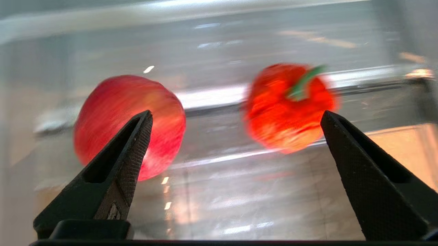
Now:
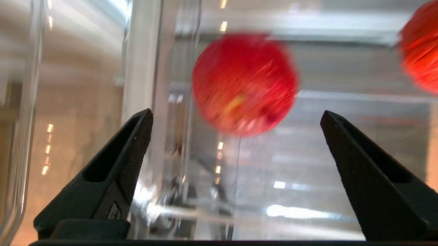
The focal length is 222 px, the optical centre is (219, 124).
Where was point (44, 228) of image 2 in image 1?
on the gripper
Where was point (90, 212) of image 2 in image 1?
on the gripper
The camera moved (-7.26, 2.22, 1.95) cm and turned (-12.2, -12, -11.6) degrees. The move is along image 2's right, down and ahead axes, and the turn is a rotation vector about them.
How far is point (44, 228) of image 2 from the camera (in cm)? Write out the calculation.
Same point in image 1: it moves with the camera, so can't triangulate
Depth by eye ≈ 6.1 cm
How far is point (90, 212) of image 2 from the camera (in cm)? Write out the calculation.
Same point in image 1: it moves with the camera, so can't triangulate
Depth by eye ≈ 6.5 cm
